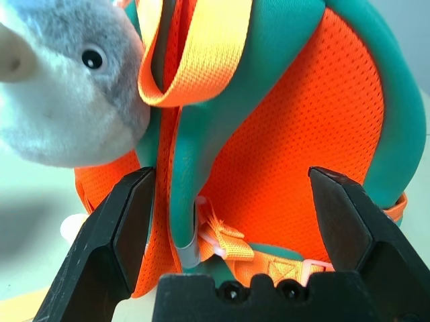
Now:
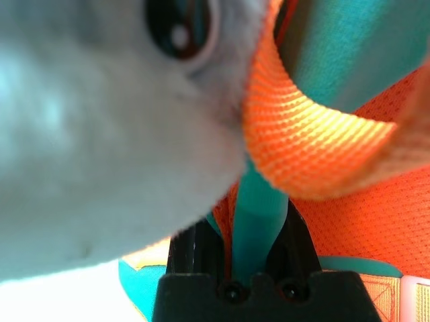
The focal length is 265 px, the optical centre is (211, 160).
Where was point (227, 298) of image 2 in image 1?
on the gripper
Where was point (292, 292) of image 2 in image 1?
on the gripper
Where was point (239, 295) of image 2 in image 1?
on the gripper
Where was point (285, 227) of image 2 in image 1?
on the gripper
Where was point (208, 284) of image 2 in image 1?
on the gripper
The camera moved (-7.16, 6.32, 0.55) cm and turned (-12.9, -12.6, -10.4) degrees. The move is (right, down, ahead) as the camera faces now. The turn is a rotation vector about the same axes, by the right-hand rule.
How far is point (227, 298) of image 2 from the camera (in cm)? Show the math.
Same point in image 1: it moves with the camera, so can't triangulate
Estimated depth ~ 6.4 cm
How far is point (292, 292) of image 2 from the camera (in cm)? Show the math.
Same point in image 1: it moves with the camera, so can't triangulate
Estimated depth ~ 6.6 cm
